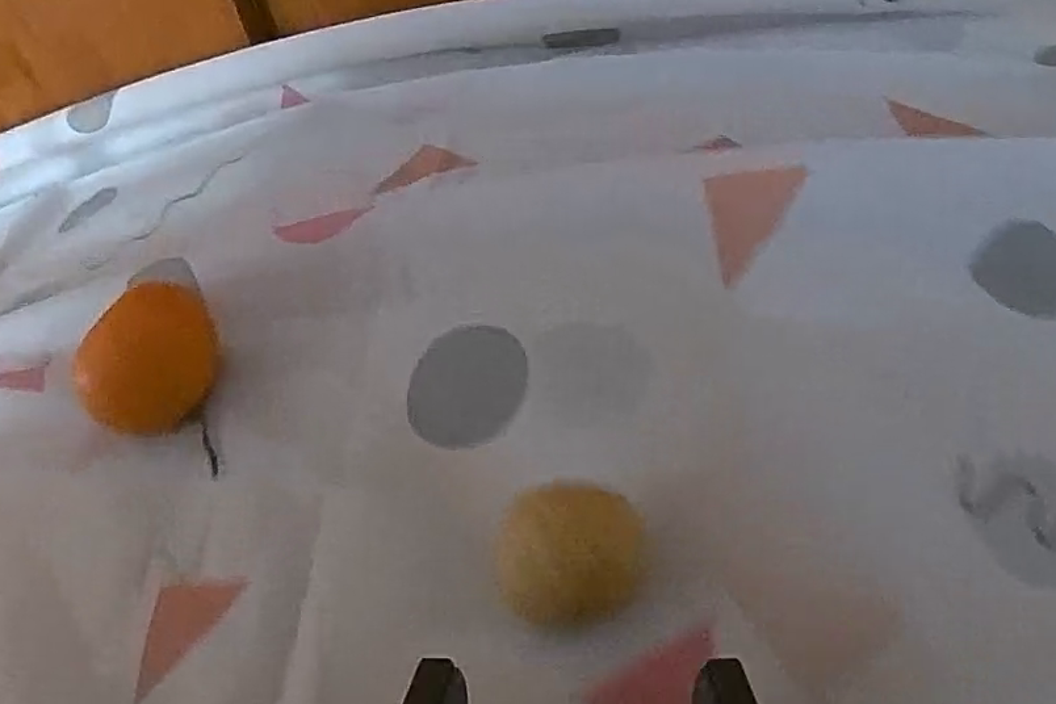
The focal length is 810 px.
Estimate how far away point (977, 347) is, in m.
0.162
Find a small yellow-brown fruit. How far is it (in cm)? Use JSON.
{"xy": [569, 553], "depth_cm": 13.4}
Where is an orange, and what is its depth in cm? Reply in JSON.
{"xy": [146, 363], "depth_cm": 17.4}
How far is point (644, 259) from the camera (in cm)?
18.5
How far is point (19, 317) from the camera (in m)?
0.225
